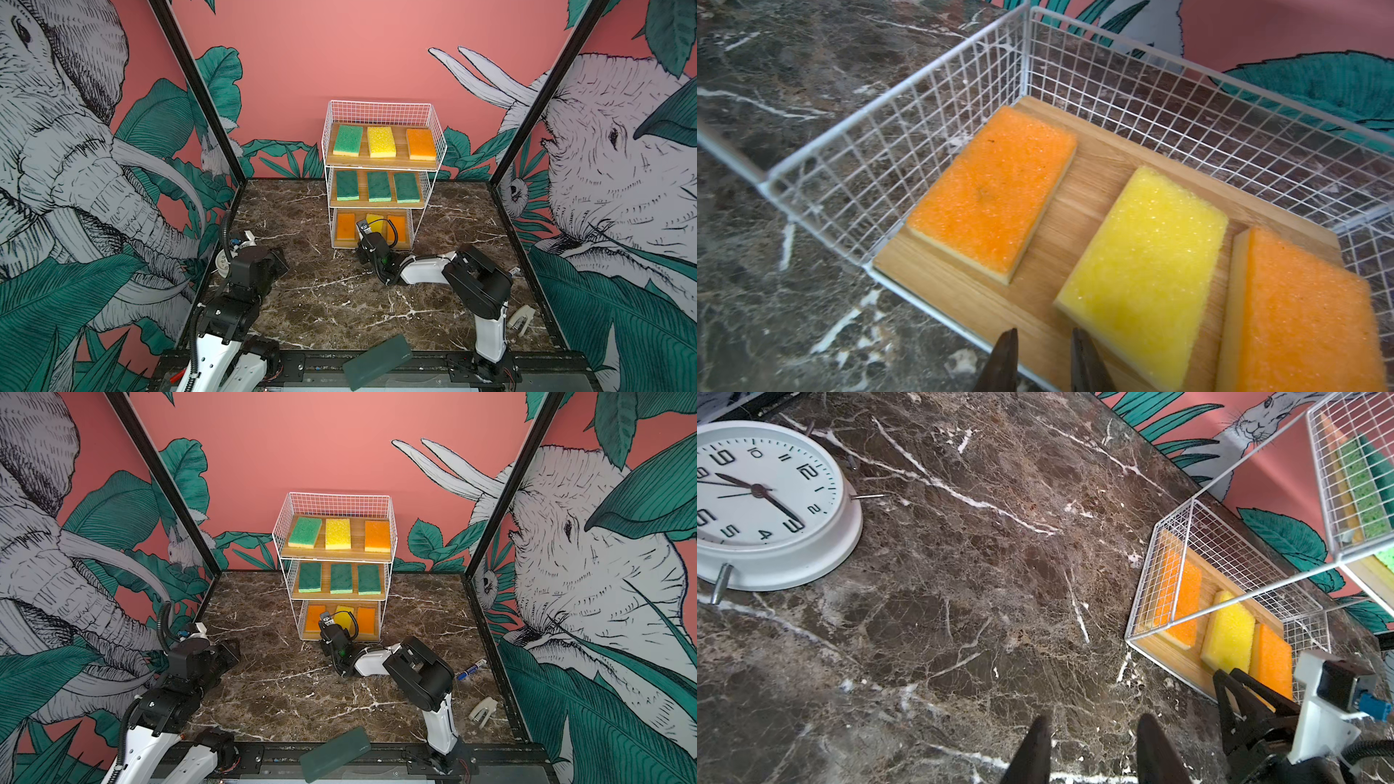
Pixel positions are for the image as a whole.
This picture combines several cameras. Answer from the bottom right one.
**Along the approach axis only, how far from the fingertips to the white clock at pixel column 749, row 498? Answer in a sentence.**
To be level with the white clock at pixel column 749, row 498, the gripper must still advance 6.1 inches.

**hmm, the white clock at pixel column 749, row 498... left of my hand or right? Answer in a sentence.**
Compared with the jaws, the white clock at pixel column 749, row 498 is off to the left.

